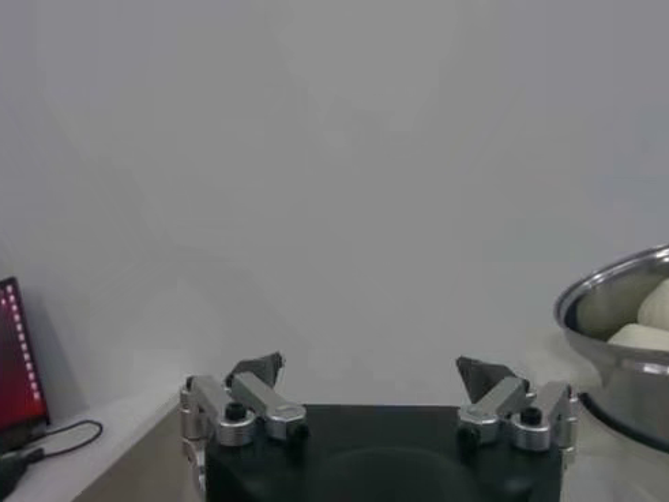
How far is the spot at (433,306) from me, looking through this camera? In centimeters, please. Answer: Depth: 65.6 cm.
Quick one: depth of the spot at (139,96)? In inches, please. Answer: The depth is 28.0 in.
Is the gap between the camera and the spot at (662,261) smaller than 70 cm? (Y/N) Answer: Y
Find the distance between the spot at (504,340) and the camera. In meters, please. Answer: About 0.641 m from the camera.
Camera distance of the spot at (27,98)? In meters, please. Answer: Close to 0.753 m.
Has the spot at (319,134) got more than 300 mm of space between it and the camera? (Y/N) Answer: Y
